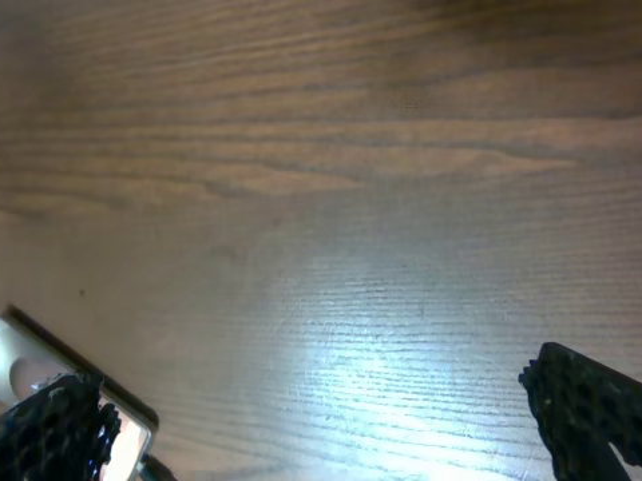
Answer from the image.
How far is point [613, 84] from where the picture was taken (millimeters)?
213 millimetres
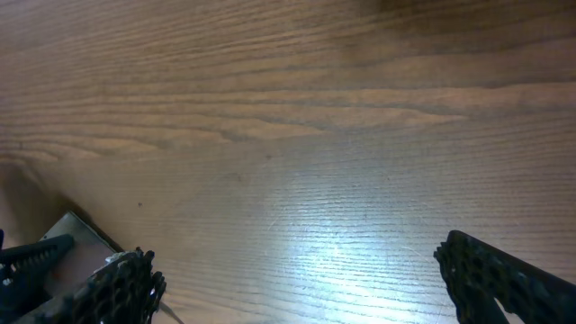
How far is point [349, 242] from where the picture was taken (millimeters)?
257 millimetres
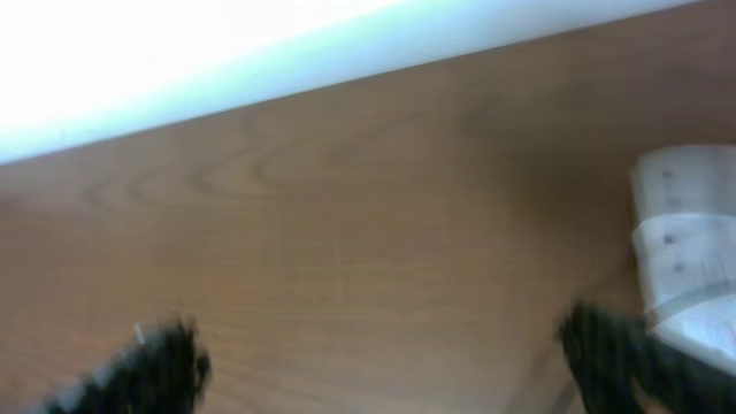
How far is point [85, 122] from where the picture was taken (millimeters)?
548 millimetres
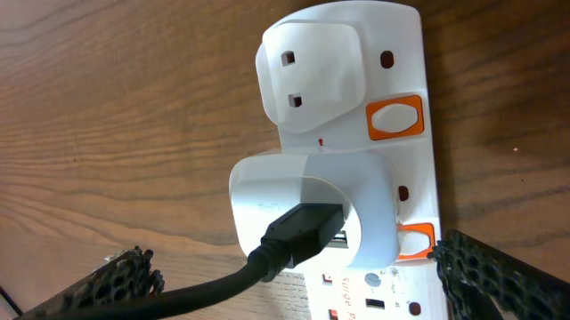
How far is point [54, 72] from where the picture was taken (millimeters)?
254 millimetres
